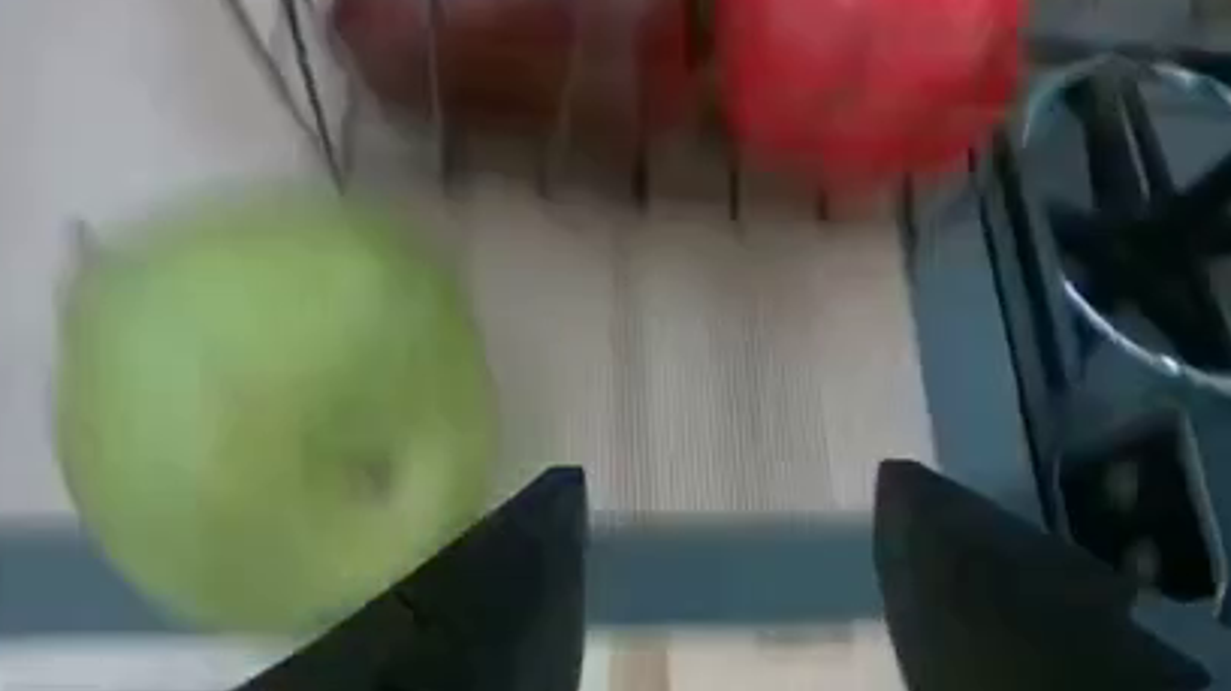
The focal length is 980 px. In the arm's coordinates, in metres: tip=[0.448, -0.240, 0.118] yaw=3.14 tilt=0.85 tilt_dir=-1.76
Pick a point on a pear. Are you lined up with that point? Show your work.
Pear: at (270, 411)
Spot straight below the gripper: (577, 671)
Error right in the picture ≈ -0.060 m
Error up in the picture ≈ 0.028 m
Picture right, in the arm's axes = (cos(yaw), sin(yaw)) = (cos(3.14), sin(3.14)) = (-1.000, 0.002)
Picture up, in the arm's axes = (-sin(yaw), cos(yaw)) = (-0.002, -1.000)
Move = error right × picture right + error up × picture up = -0.060 × (-1.000, 0.002) + 0.028 × (-0.002, -1.000) = (0.060, -0.028) m
Target = tip + move = (0.448, -0.240) + (0.060, -0.028) = (0.508, -0.268) m
Length of the move = √(0.060² + (-0.028)²) = 0.066 m
Lined up (within 0.02 m)? 0.066 ≥ 0.02, so no
